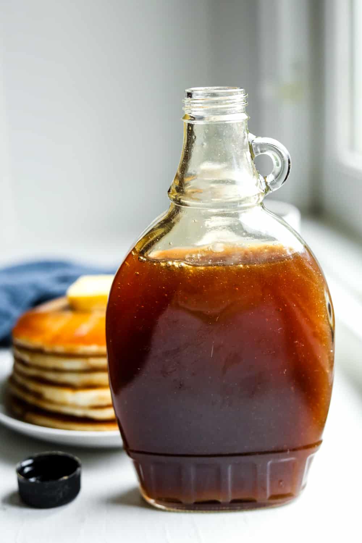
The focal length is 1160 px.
Question: What's the spatial distance between the amber liquid at <221, 373> and the pancake at <58, 419>?
A. 13.2 centimeters
B. 23.5 centimeters
Answer: A

Question: How wide is the amber liquid at <221, 373>, so I know how far to open the claw?
A. 17.0 centimeters
B. 10.0 centimeters
Answer: B

Question: Give me the width of the black bottle cap at <49, 479>, please.
A. 14.2 centimeters
B. 6.6 centimeters
C. 1.4 centimeters
D. 3.0 centimeters
Answer: D

